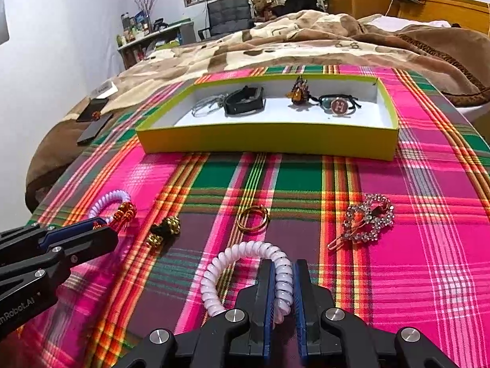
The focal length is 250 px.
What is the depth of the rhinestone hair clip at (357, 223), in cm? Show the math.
True size ≈ 2.7 cm
Edges: (346, 212), (375, 241)
Size in the image = sqrt((375 - 346)^2 + (241 - 212)^2) = 41 px
Depth = focal length * true size / size in the image = 250 * 2.7 / 41 = 16.5 cm
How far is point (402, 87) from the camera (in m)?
0.334
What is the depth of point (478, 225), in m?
0.144
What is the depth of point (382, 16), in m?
1.319
